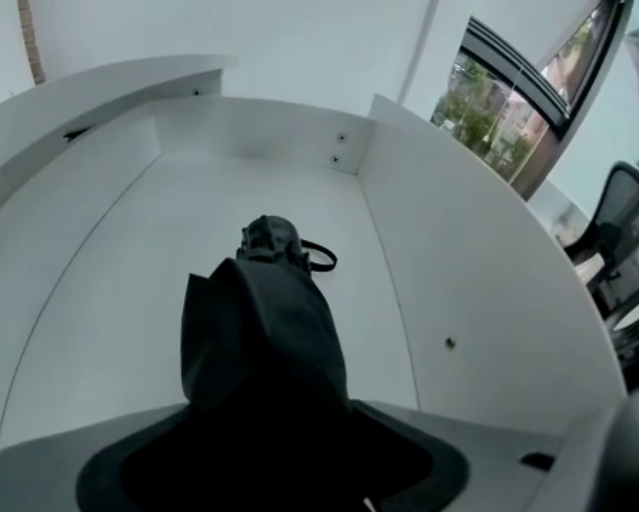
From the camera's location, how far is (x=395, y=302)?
0.561 feet

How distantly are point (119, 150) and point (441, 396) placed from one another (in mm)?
349

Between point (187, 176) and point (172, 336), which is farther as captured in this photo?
point (187, 176)

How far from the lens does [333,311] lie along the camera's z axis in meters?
0.150

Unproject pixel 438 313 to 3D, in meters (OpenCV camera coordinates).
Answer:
(0.076, 0.034, 0.128)

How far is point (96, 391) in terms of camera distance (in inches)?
2.58

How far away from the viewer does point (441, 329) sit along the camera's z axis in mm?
123

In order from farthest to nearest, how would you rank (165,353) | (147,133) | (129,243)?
(147,133) > (129,243) > (165,353)

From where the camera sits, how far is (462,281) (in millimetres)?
117

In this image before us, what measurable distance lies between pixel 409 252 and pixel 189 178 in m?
0.243

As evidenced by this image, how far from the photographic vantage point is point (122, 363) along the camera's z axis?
8.2 cm

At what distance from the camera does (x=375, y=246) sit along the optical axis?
0.212m

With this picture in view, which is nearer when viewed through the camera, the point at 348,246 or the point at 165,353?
the point at 165,353

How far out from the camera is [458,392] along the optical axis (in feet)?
0.312

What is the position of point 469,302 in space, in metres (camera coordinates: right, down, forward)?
(0.083, 0.022, 0.108)

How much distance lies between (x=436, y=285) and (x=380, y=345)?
0.055m

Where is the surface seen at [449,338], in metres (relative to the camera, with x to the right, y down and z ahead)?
(0.078, 0.045, 0.114)

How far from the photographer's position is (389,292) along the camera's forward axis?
0.177 m

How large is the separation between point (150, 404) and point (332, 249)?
0.175m

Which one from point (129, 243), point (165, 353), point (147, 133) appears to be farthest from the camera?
point (147, 133)

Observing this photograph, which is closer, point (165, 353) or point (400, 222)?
point (165, 353)

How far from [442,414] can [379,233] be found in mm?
168

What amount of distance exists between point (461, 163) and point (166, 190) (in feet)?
0.856
